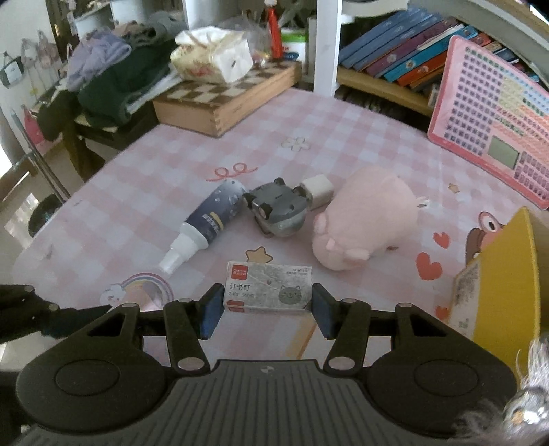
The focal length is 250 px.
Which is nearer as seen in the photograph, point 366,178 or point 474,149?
point 366,178

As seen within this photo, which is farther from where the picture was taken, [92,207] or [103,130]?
[103,130]

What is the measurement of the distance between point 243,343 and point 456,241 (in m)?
0.264

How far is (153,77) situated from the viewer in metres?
0.400

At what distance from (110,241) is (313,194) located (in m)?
0.234

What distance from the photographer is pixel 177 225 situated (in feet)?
0.882

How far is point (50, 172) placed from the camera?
74.4cm

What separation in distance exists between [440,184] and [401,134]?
12.2cm

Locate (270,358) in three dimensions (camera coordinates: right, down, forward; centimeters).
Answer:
(0.4, 10.4, 18.7)

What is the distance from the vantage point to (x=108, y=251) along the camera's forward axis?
0.819 ft

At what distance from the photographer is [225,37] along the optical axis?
350 millimetres

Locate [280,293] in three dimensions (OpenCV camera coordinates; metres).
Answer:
(0.009, 0.037, 0.143)

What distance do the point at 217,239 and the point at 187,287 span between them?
2.27 inches

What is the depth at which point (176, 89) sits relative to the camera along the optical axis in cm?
39.1

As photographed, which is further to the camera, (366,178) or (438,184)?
(438,184)

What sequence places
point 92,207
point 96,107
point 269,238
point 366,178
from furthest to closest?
1. point 96,107
2. point 92,207
3. point 269,238
4. point 366,178

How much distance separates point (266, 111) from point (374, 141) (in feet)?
0.622

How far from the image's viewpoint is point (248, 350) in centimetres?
19.1

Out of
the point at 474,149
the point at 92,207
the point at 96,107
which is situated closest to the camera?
the point at 92,207

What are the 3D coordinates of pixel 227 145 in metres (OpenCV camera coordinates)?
(-0.054, -0.118, 0.351)

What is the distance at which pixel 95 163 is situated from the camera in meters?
0.572

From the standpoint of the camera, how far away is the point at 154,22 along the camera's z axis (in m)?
0.392

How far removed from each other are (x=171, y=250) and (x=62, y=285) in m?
0.156
